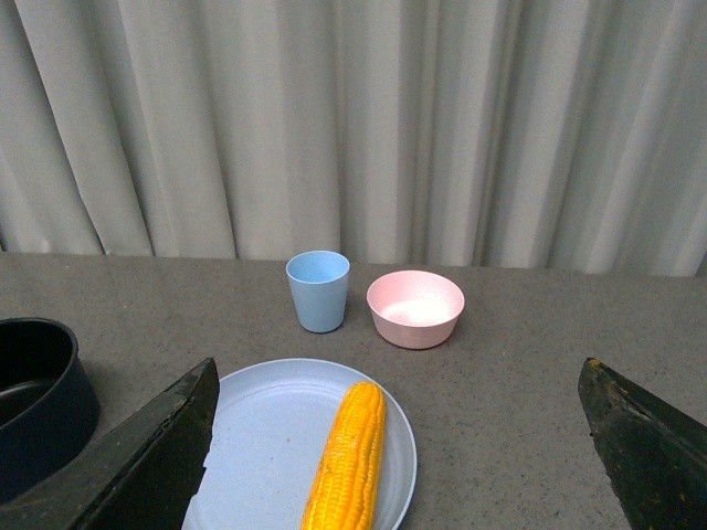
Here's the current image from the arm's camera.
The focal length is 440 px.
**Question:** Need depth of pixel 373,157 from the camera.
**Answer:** About 0.634 m from the camera.

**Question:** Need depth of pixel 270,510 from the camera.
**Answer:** About 0.352 m from the camera.

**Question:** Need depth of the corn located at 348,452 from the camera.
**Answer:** About 0.344 m from the camera.

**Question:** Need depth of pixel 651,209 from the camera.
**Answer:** About 0.654 m from the camera.

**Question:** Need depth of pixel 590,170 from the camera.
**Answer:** About 0.645 m from the camera.

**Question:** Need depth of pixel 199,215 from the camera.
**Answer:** About 0.690 m from the camera.

